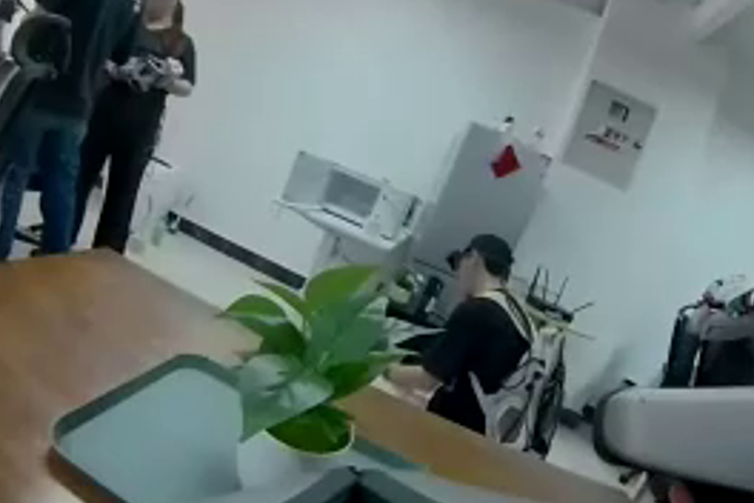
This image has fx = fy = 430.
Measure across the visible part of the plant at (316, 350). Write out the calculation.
True size ≈ 14.7 cm
Endpoints: (308, 286), (331, 450)
Apparent size = √((331 - 308)² + (450 - 286)²) = 166 px
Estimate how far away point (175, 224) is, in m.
3.48
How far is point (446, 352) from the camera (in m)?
1.39
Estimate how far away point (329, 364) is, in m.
0.34
